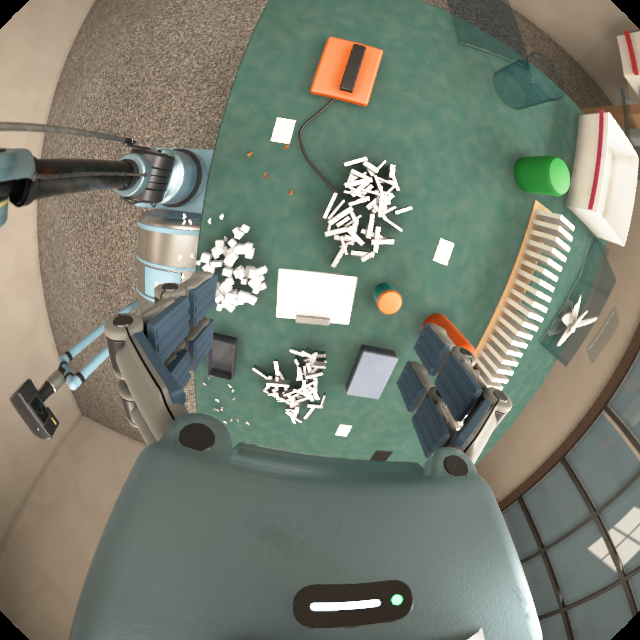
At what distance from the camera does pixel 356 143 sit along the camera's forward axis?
559 mm

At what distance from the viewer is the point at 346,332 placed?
80.0cm

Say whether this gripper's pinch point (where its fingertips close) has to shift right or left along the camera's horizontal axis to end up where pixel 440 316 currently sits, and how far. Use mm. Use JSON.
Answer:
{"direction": "right", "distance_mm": 373}

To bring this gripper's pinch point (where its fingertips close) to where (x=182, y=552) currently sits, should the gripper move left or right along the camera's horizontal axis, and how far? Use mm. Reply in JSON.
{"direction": "left", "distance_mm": 18}

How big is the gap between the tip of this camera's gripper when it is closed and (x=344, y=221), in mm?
522

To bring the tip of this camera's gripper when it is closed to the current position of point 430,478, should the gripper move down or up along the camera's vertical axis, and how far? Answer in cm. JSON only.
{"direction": "down", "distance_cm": 2.8}

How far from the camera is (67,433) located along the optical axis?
1.863 meters

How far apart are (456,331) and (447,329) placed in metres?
0.027

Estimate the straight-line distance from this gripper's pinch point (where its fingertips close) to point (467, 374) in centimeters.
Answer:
8.4

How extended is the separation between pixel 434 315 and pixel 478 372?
25.6cm

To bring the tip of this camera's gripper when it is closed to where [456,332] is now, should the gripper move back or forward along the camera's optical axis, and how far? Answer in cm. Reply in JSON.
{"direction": "forward", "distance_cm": 50.3}

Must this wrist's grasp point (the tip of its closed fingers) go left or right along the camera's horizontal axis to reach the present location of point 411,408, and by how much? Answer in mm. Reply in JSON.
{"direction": "right", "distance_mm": 55}

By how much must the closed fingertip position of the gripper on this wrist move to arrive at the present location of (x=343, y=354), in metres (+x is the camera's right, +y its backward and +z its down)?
(0.078, -0.687, 0.103)

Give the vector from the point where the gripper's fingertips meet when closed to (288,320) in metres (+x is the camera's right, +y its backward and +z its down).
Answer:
(-0.093, -0.632, -0.007)

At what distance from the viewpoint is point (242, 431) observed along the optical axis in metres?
1.012

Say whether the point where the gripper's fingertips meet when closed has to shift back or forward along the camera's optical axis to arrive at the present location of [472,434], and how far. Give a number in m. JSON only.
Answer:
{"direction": "back", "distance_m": 0.082}

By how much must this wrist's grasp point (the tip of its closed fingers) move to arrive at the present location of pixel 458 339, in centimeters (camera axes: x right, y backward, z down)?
(36.7, -47.0, 4.3)

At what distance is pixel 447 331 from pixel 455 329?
30 millimetres

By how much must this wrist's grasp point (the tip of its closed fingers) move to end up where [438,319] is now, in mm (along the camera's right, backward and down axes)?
(359, -582, -10)

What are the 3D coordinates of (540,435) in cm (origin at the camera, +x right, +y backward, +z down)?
(190.5, -152.1, 99.8)
